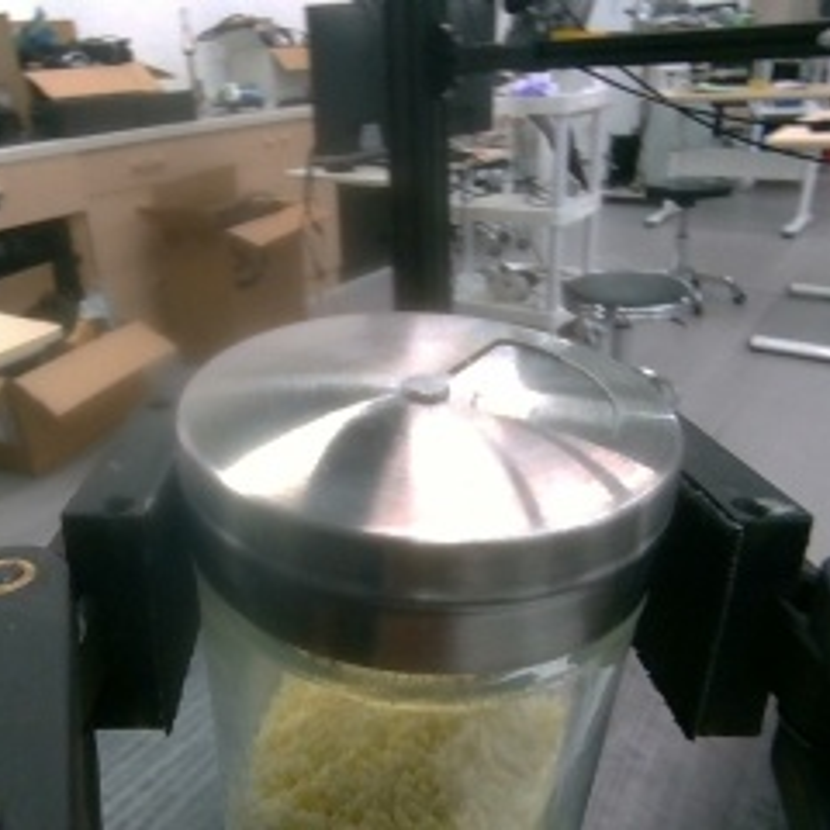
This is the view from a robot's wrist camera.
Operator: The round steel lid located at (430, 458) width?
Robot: ~4.7 centimetres
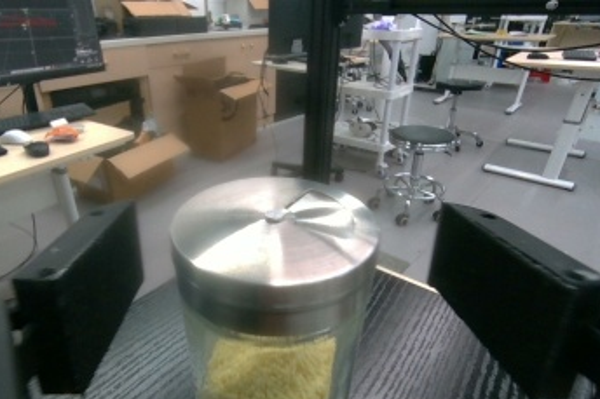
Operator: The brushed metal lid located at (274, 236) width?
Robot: ~4.2 centimetres
